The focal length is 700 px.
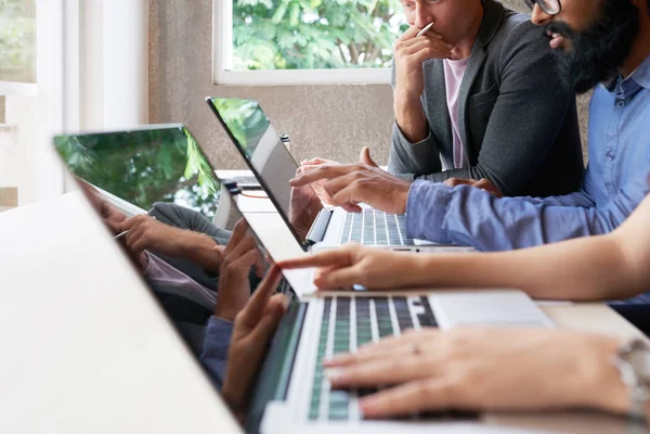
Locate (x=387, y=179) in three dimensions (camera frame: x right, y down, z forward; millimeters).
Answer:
(102, -61, 1143)

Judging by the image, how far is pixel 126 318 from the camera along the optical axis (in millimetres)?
751

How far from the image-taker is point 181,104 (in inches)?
122

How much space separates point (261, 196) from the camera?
1.82m

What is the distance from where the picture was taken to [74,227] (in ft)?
4.38

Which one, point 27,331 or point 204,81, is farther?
point 204,81

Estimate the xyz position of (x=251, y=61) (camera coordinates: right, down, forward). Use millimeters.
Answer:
(-331, -703, 3164)

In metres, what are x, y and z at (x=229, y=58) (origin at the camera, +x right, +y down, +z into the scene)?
(-0.43, -0.72, 3.16)

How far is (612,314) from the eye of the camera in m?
0.71

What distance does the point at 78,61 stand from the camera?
2600 mm

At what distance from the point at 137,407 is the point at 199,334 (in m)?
0.08

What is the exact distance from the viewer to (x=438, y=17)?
181cm

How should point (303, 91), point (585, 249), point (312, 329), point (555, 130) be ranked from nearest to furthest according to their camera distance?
point (312, 329)
point (585, 249)
point (555, 130)
point (303, 91)

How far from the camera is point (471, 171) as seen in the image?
1.57 m

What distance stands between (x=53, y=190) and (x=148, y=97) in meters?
0.82

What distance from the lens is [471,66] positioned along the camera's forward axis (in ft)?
5.73

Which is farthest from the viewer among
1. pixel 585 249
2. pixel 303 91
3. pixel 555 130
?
pixel 303 91

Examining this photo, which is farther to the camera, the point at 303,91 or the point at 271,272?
the point at 303,91

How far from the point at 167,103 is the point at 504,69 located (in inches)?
71.9

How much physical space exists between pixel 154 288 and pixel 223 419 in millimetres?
144

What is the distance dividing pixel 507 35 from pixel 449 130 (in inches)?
11.2

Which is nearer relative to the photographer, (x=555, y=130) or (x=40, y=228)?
(x=40, y=228)

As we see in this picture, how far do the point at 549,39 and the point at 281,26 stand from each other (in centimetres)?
177
